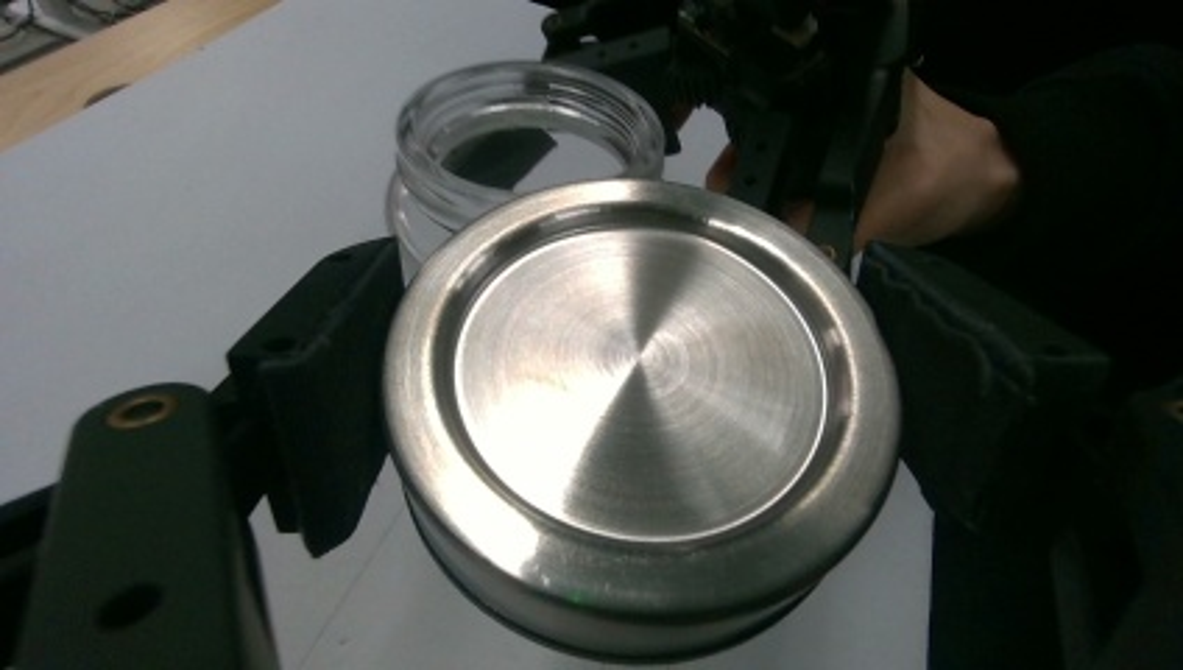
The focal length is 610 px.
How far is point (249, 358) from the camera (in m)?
0.071
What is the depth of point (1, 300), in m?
0.266
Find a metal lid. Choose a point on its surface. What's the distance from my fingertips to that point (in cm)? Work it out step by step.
Where the fingertips would meet: at (618, 309), depth ≈ 10.8 cm
Metal lid: at (643, 411), depth ≈ 8.0 cm
Forward = object depth − fingertip depth = 8.0 − 10.8 = -2.8 cm
Right of the fingertips ≈ 0.2 cm
Down from the fingertips ≈ 1.5 cm
Straight-line distance = √(forward² + right² + down²) = √((-2.8)² + 0.2² + 1.5²) = 3.2 cm
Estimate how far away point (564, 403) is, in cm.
8.0
